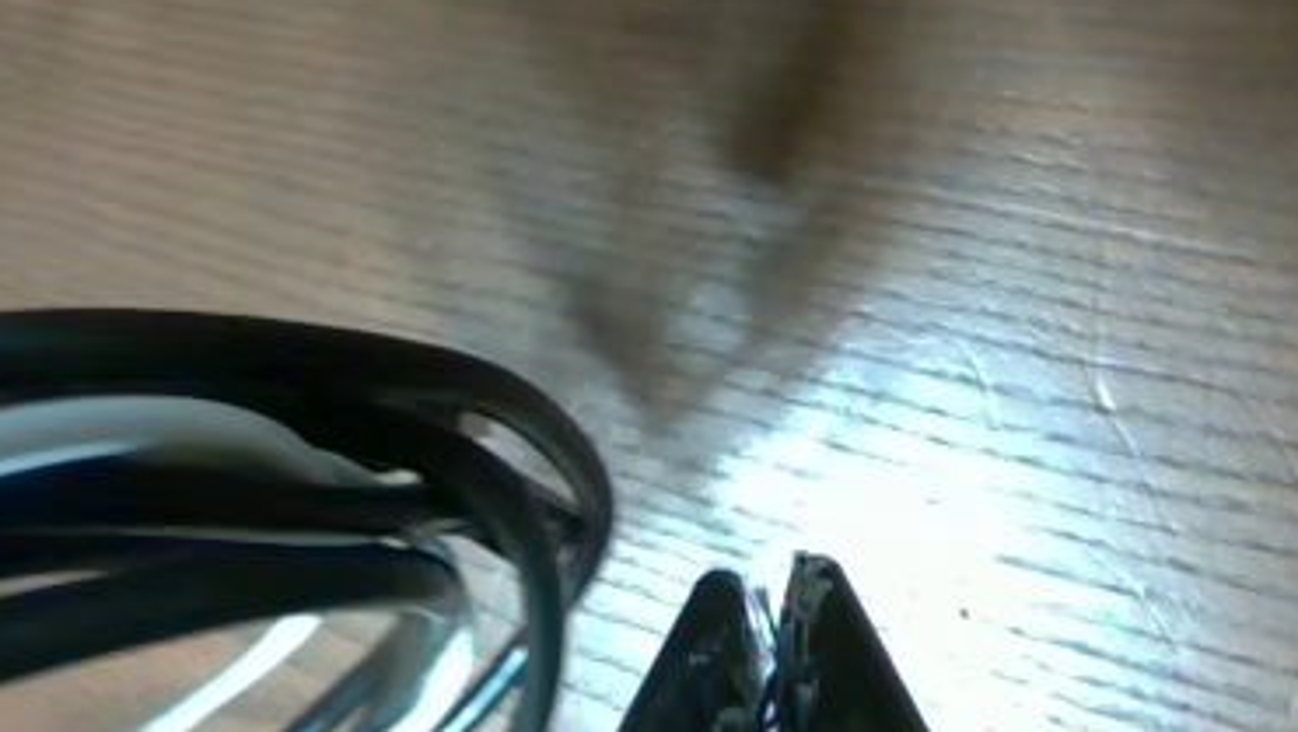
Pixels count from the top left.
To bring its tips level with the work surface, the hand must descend 84 mm.
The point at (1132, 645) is 0 mm above the work surface.
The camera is 164 mm above the work surface.
